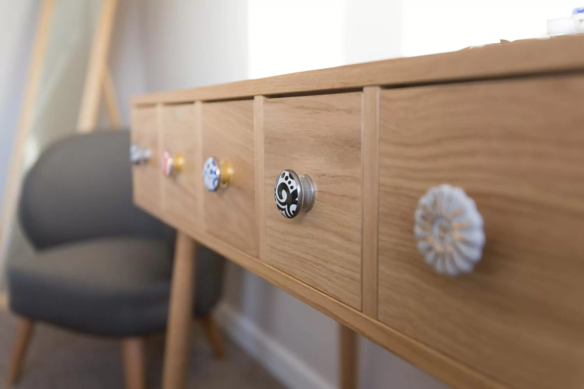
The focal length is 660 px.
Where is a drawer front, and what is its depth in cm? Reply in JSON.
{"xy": [335, 183], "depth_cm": 52.0}
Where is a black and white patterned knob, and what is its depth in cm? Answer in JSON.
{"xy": [294, 193], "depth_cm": 53.7}
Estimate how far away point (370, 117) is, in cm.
47.9
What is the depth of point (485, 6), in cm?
73.5
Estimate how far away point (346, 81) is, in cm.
49.1
